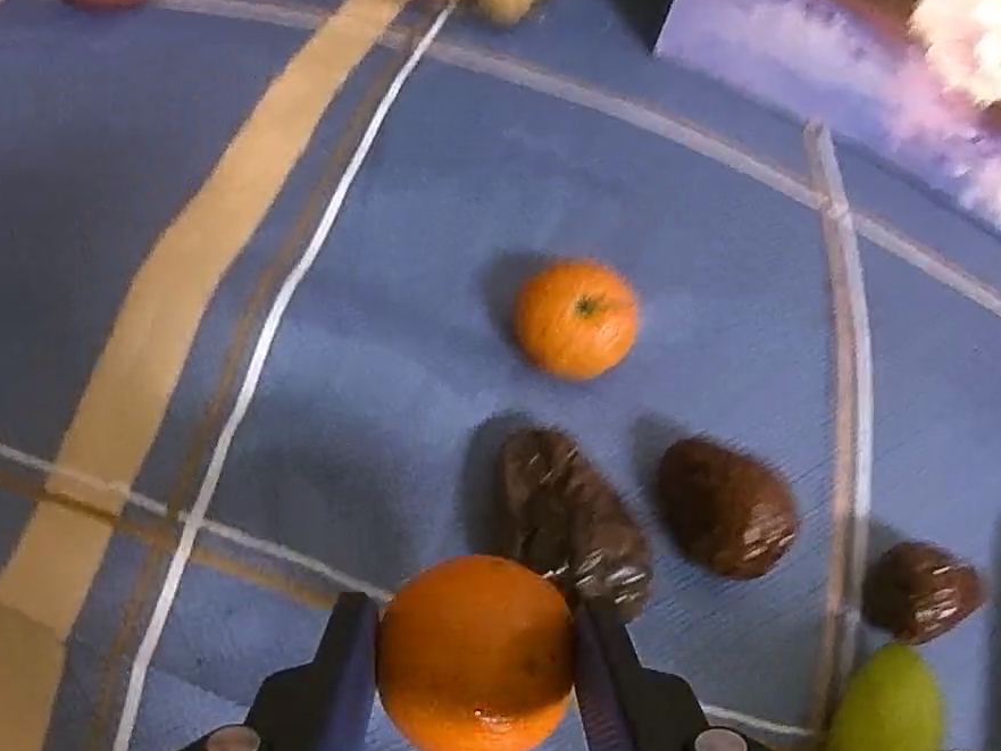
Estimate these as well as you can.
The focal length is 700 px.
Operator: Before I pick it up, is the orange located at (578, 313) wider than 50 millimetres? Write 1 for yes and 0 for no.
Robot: 0
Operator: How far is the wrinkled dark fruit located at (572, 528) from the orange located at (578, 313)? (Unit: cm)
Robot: 6.2 centimetres
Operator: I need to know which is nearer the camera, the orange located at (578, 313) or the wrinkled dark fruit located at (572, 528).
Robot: The wrinkled dark fruit
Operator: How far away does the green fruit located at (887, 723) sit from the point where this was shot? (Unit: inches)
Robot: 5.9 inches
